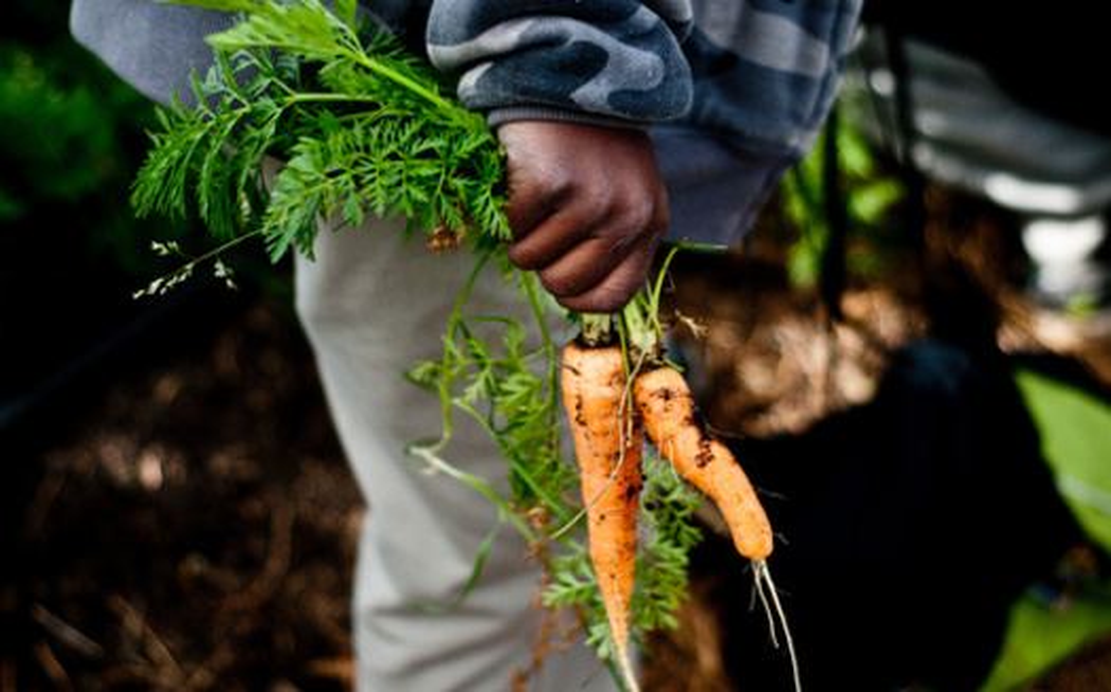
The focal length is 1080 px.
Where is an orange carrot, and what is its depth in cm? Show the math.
Location: (701, 458)
Edges: (642, 373), (769, 553)
Span in the image = sqrt((769 - 642)^2 + (553 - 373)^2) = 220 px
Actual span ≈ 10.5 cm
Distance from the camera = focal length * actual span / span in the image = 1080 * 10.5 / 220 = 51.5 cm
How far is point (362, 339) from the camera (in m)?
0.57
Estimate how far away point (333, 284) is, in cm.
55.5
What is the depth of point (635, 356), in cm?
52.4
